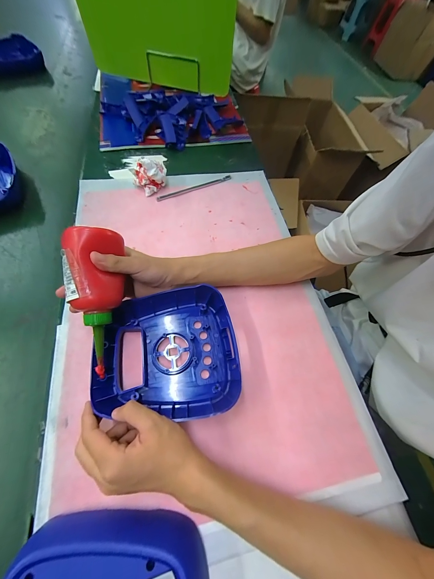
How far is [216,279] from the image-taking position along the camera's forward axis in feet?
1.158

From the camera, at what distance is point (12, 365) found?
312mm

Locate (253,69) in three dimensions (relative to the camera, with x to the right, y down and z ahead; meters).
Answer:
(0.199, -1.210, 1.250)

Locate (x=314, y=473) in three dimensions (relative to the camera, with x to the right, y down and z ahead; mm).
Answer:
(116, 219, 269)

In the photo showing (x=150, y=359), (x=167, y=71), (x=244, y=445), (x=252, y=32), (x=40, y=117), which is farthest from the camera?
(x=252, y=32)

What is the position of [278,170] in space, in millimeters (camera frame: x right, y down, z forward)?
(332, -644, 1233)

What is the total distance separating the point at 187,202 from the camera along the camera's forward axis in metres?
0.474

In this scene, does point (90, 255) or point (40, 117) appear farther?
point (40, 117)

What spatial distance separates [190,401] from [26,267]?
353mm

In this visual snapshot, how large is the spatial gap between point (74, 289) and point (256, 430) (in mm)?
277

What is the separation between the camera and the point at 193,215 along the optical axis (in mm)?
460

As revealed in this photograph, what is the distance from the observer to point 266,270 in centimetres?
35.5

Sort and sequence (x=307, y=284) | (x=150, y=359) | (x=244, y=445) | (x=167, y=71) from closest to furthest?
(x=244, y=445) < (x=150, y=359) < (x=307, y=284) < (x=167, y=71)

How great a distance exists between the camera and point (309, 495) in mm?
257

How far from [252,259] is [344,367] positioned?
21.3 centimetres

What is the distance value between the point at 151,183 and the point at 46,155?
0.270 metres

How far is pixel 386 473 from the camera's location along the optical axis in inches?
10.79

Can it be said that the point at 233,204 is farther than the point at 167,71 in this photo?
No

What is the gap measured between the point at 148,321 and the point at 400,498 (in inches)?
14.84

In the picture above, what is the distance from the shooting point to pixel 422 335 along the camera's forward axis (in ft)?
0.955

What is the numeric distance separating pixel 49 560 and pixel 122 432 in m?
0.101

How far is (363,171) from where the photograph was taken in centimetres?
116.1

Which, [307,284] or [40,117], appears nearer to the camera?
[307,284]
